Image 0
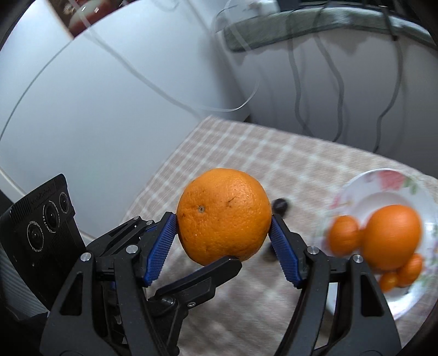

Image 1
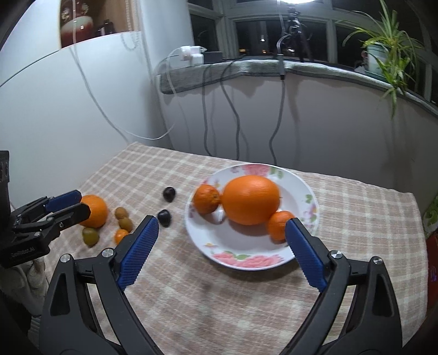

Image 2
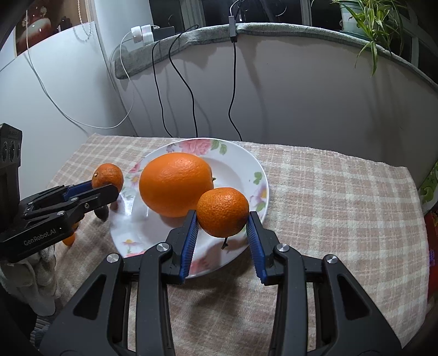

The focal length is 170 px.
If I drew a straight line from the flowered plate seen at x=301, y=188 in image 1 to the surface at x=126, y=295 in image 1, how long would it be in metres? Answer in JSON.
{"answer_m": 0.287}
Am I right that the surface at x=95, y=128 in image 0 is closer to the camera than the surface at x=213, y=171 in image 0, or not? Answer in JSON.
{"answer": false}
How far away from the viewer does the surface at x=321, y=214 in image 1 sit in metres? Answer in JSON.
{"answer_m": 0.218}
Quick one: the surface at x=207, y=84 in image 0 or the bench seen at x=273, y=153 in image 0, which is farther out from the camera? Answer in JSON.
{"answer": "surface at x=207, y=84 in image 0"}
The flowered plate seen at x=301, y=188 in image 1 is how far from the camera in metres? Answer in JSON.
{"answer_m": 0.227}
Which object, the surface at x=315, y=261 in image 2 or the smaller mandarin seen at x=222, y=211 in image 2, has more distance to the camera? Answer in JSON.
{"answer": "smaller mandarin seen at x=222, y=211 in image 2"}
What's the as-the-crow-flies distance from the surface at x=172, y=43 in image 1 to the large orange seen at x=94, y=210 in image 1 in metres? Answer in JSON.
{"answer_m": 0.678}
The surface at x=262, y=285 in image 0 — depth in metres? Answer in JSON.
{"answer_m": 0.162}
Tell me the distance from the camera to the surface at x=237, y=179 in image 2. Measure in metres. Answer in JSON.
{"answer_m": 0.187}
